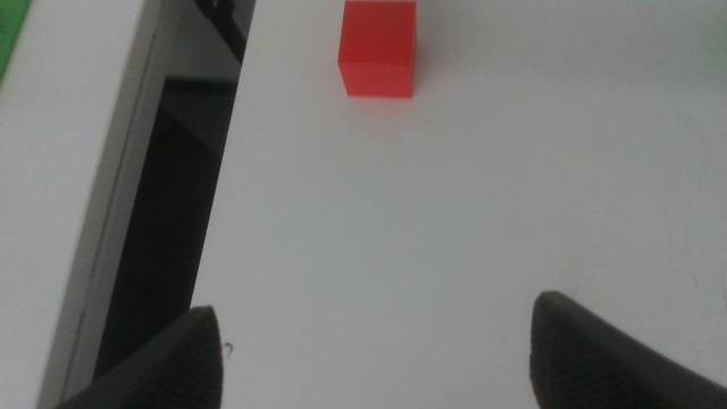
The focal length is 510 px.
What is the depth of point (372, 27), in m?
0.345
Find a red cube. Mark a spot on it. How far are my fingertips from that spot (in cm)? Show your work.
Where the fingertips would meet: at (385, 330), depth ~ 11.9 cm
Red cube: at (378, 48), depth ~ 34.1 cm
Forward = object depth - fingertip depth = 34.1 - 11.9 = 22.2 cm
Right of the fingertips ~ 0.3 cm
Down from the fingertips ~ -13.4 cm
Total distance = sqrt(forward**2 + right**2 + down**2) = sqrt(22.2**2 + 0.3**2 + (-13.4)**2) = 25.9 cm
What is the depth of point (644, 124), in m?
0.352
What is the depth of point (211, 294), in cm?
36.5
